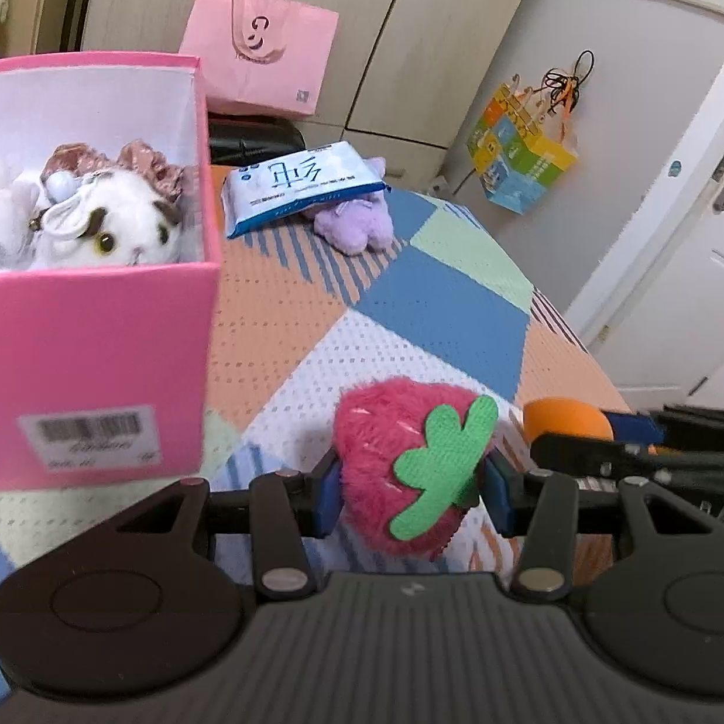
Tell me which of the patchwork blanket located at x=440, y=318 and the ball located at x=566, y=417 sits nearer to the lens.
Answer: the ball
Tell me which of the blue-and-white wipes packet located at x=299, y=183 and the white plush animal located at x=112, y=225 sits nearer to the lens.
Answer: the white plush animal
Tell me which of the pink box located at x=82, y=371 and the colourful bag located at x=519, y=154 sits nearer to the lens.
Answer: the pink box
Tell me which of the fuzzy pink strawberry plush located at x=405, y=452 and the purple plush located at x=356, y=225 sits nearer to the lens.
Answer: the fuzzy pink strawberry plush
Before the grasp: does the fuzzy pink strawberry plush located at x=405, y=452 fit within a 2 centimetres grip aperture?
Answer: no
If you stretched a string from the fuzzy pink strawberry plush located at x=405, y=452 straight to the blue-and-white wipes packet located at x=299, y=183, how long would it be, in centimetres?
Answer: 25.5 centimetres
